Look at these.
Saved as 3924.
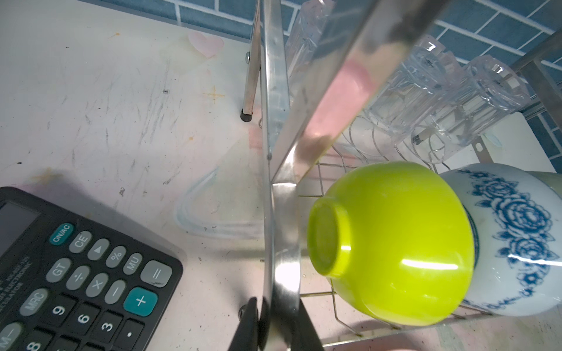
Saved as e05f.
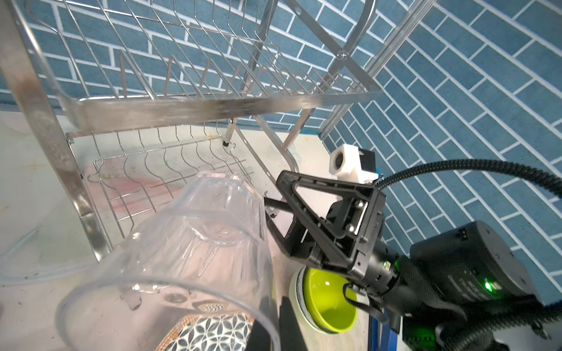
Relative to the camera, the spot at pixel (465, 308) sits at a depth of 148 millimetres.
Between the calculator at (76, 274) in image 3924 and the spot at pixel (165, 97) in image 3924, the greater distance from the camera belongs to the spot at pixel (165, 97) in image 3924.
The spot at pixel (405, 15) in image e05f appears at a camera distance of 563 millimetres.
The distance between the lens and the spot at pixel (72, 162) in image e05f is 145 millimetres.
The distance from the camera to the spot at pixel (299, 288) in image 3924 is 78 millimetres.
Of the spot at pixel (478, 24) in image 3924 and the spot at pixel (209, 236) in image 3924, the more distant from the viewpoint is the spot at pixel (478, 24) in image 3924.
